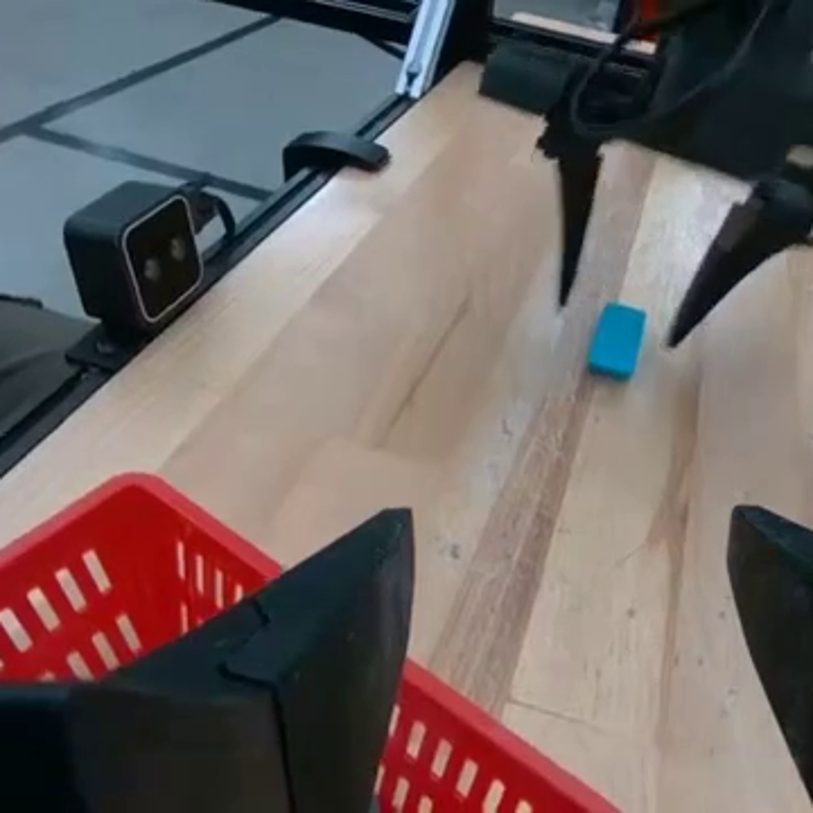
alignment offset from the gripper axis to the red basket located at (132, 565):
11 centimetres left / 5 centimetres down
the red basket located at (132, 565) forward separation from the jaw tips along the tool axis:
7 centimetres
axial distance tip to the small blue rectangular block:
23 centimetres
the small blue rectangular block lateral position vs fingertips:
4 centimetres right
